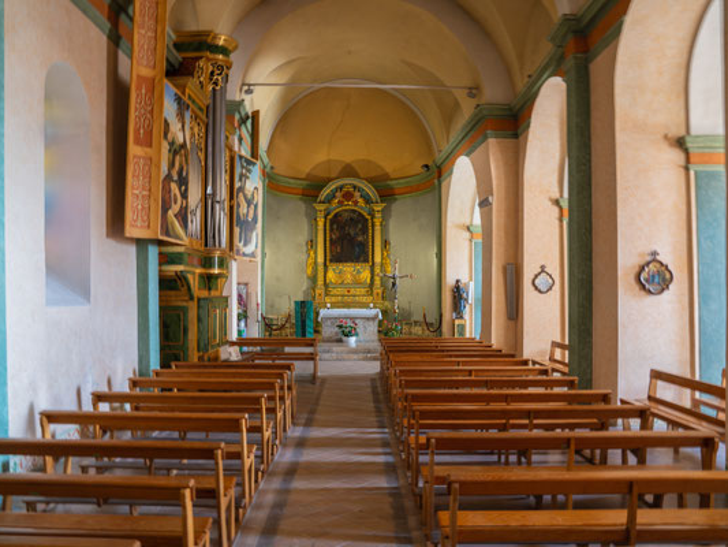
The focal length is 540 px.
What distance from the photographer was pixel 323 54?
1434 centimetres

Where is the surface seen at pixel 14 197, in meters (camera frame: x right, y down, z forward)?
(-2.75, -0.60, 4.20)

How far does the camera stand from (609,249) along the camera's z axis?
6953mm

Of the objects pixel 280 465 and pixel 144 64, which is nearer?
pixel 280 465

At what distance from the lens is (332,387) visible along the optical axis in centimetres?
896

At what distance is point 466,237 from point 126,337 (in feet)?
38.0

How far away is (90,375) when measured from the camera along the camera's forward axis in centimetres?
548

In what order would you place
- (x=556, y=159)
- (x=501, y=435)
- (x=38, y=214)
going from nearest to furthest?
(x=501, y=435)
(x=38, y=214)
(x=556, y=159)

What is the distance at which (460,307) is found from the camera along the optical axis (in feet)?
50.6

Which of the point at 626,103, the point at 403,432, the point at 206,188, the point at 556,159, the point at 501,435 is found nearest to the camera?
the point at 501,435

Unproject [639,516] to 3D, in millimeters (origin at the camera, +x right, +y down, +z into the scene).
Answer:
(1315, 1157, 2639)

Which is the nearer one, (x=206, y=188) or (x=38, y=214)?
(x=38, y=214)

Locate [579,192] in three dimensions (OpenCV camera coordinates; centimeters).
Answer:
(292, -110, 747)

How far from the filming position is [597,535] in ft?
8.35

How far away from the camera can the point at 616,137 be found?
22.4 ft

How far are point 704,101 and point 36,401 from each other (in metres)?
7.99

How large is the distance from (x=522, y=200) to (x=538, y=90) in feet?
6.79

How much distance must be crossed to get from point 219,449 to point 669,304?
236 inches

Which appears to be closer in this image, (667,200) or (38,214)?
(38,214)

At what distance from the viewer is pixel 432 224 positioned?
1845 centimetres

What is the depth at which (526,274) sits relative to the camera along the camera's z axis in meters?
10.6

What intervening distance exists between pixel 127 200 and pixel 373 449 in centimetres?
357

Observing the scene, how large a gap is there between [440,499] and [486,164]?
28.8ft
